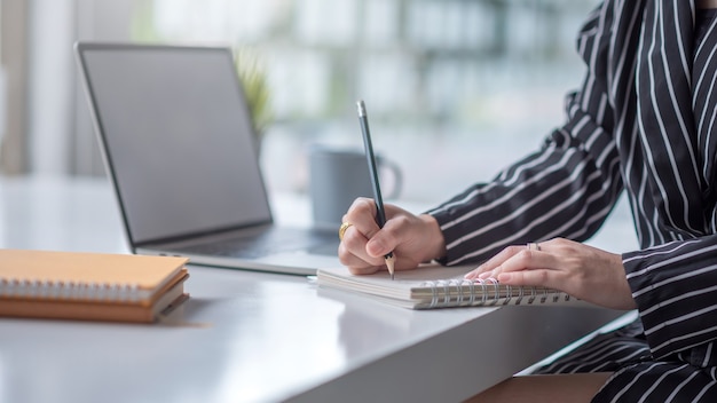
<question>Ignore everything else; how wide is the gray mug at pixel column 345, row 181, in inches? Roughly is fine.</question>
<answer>~4 inches</answer>
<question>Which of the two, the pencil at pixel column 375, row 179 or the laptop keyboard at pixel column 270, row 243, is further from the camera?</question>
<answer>the laptop keyboard</answer>
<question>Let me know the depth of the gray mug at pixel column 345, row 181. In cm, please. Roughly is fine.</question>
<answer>~188 centimeters</answer>
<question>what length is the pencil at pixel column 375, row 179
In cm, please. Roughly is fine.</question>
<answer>~17 centimeters</answer>
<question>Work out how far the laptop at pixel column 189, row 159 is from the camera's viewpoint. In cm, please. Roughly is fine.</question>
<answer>~182 centimeters</answer>
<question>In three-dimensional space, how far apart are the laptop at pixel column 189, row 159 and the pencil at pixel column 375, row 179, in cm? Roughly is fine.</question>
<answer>~39 centimeters</answer>
